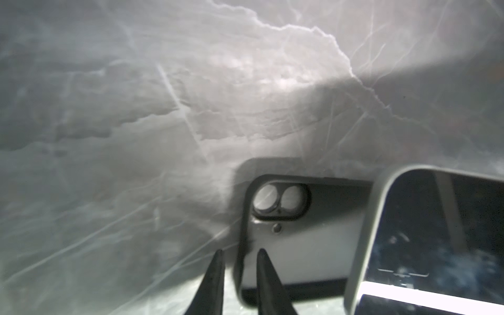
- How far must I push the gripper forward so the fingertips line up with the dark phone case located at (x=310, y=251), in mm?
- 19 mm
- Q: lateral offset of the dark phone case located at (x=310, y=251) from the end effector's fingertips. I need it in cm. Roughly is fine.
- Right by 5 cm
